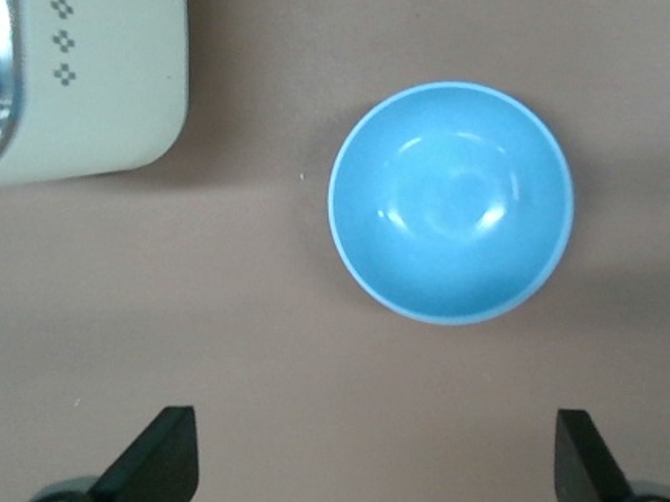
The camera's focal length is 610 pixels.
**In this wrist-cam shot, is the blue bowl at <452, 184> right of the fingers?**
Yep.

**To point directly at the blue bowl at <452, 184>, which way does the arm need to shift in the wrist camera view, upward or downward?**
up

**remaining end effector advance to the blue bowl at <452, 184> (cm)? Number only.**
21.6

